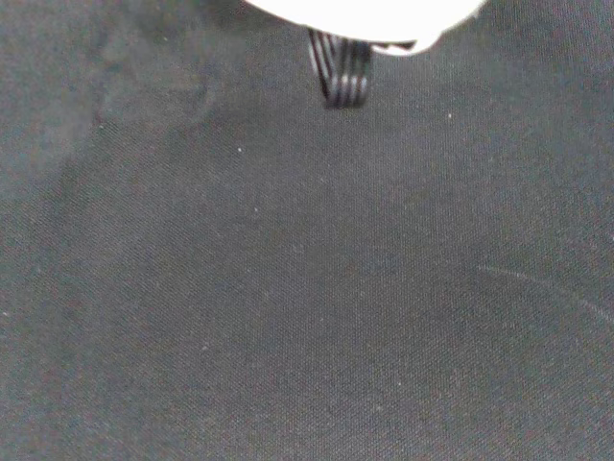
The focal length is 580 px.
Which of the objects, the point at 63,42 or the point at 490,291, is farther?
the point at 63,42

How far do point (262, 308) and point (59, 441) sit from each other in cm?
6.6

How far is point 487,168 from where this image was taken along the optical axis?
0.571 feet

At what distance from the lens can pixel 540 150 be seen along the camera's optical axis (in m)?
0.17

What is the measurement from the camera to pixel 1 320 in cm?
17.4

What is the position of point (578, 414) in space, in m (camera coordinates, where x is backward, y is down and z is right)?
(-0.156, 0.048, 0.071)

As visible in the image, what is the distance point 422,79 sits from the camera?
182mm

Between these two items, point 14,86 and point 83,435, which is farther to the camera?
point 14,86

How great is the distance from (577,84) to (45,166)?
16.5 cm

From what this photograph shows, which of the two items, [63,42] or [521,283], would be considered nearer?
[521,283]

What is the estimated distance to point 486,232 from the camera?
0.17 meters

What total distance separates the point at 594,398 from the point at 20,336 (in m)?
0.16

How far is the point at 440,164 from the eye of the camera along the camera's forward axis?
6.90 inches

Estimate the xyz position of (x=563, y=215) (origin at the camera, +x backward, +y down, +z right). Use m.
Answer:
(-0.169, -0.005, 0.073)

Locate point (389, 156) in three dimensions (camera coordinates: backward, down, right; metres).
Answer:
(-0.177, -0.023, 0.024)

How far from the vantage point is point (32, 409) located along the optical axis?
16.7cm

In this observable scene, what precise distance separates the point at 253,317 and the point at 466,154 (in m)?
0.08

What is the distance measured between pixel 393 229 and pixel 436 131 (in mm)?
33

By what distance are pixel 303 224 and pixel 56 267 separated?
0.246ft

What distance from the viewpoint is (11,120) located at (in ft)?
0.62

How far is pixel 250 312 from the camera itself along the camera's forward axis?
0.17m
